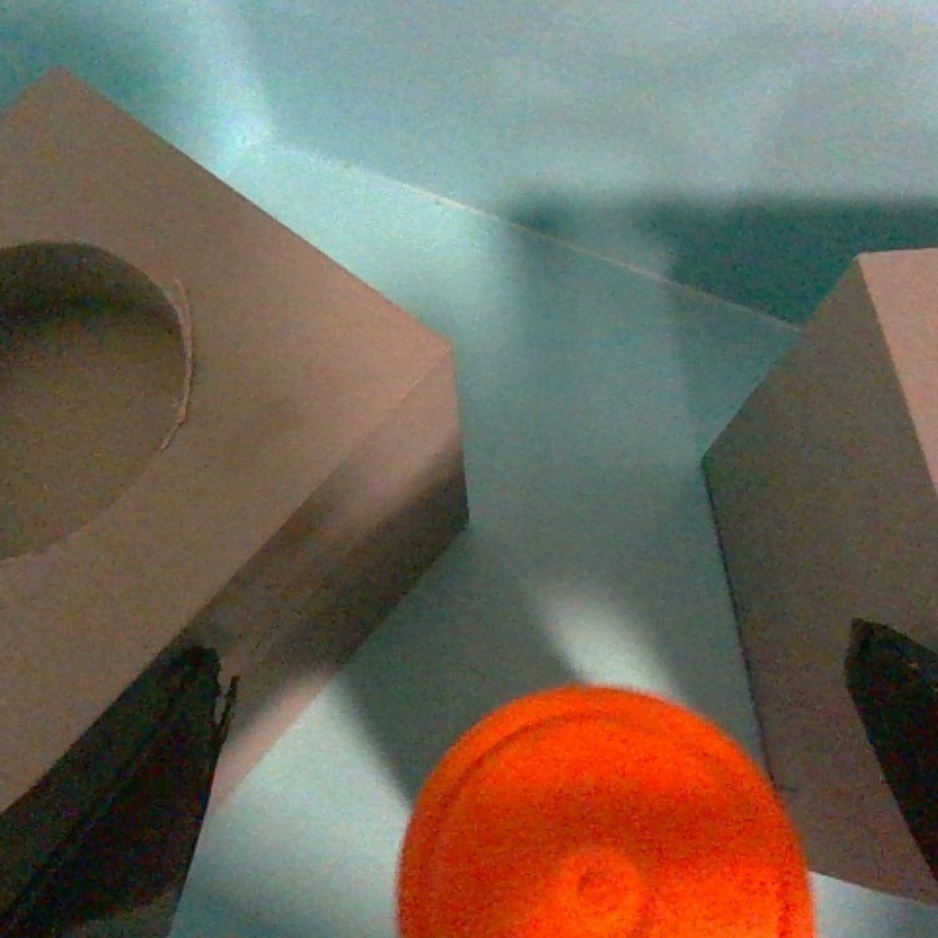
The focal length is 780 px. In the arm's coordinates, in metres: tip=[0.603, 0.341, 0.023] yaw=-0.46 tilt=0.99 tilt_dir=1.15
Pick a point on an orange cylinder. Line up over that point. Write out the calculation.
Orange cylinder: pixel (604, 833)
Spot straight below the gripper: (499, 652)
Offset right in the image ≈ 0.011 m
Offset up in the image ≈ -0.022 m
Image right, in the arm's axes = (cos(yaw), sin(yaw)) = (cos(-0.46), sin(-0.46)) = (0.896, -0.444)
Image up, in the arm's axes = (-sin(yaw), cos(yaw)) = (0.444, 0.896)
Move = offset right · image right + offset up · image up = 0.011 · (0.896, -0.444) + (-0.022) · (0.444, 0.896) = (0.000, -0.025) m
Target = tip + move = (0.603, 0.341) + (0.000, -0.025) = (0.603, 0.316) m
Distance to move = √(0.000² + (-0.025)²) = 0.025 m
Lined up before moving (within 0.02 m)? 0.025 ≥ 0.02, so no
